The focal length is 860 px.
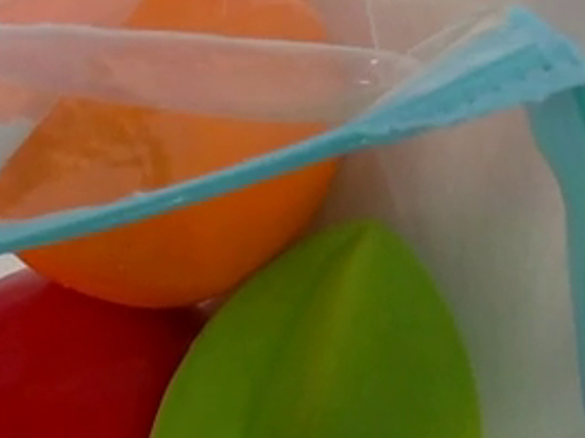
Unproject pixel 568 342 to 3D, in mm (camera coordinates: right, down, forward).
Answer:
(54, 24, 163)

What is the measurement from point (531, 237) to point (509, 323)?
1.8 centimetres

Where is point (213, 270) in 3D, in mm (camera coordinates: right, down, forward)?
(-14, 10, 158)

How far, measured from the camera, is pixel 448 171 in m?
0.178

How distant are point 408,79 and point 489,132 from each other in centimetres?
1.9

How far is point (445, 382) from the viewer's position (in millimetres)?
151

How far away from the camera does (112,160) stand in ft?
0.492

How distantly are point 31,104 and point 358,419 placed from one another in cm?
7.8

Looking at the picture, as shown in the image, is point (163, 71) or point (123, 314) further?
point (123, 314)

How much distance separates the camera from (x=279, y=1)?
0.522 ft

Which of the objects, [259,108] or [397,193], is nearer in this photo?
[259,108]

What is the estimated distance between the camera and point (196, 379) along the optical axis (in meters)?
0.153

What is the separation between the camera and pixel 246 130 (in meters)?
0.154

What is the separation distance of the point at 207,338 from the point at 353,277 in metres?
0.030

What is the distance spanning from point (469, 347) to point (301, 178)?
51mm

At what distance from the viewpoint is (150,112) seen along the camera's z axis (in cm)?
15.1

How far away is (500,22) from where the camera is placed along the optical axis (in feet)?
0.557

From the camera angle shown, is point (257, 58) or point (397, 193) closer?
point (257, 58)

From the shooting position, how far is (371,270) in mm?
149

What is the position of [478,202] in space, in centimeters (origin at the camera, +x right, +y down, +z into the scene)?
(3.8, -0.3, 17.4)

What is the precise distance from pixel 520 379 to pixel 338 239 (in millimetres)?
49
